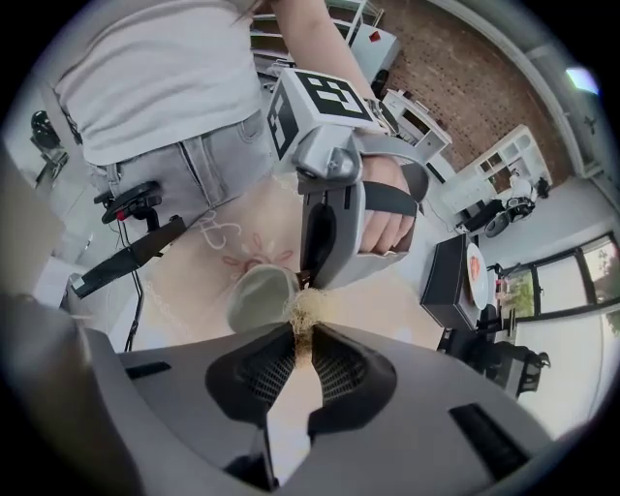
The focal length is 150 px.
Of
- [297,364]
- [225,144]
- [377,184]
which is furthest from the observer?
[225,144]

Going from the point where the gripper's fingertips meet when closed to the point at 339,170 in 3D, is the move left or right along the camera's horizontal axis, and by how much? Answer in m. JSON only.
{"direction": "right", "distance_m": 0.032}

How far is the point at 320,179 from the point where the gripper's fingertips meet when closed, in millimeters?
122

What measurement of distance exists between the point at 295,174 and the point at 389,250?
25.5 centimetres

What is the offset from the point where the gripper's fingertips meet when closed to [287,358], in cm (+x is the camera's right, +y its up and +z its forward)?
(-0.4, -0.9, -3.4)

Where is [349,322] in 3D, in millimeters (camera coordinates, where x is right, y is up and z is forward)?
(75, -124, 235)

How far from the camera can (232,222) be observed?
237 millimetres

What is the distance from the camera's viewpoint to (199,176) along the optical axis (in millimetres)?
140

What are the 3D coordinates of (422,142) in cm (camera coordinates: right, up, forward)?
(189.7, 176.1, 167.8)

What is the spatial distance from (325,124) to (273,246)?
7.45 inches

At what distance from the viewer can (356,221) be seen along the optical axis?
104mm

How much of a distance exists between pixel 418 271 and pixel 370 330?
0.191m

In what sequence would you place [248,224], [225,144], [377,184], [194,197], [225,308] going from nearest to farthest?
[377,184], [225,144], [194,197], [225,308], [248,224]

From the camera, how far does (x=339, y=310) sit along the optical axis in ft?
0.778

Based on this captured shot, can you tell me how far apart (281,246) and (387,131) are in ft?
0.696

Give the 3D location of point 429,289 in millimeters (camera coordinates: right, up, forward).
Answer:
(291, -90, 280)

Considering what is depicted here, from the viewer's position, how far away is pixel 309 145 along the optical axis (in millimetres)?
98

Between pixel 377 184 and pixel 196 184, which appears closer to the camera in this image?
pixel 377 184

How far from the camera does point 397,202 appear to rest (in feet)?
0.378

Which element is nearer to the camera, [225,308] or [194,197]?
[194,197]

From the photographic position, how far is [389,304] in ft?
0.859

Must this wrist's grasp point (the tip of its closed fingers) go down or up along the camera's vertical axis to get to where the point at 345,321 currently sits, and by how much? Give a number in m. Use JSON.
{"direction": "down", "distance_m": 0.068}

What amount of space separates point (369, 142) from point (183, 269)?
0.296 meters

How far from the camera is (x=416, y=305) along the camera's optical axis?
276 millimetres

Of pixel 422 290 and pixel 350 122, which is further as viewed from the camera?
pixel 422 290

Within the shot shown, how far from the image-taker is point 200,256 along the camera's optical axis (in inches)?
8.26

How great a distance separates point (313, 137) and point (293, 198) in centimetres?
18.5
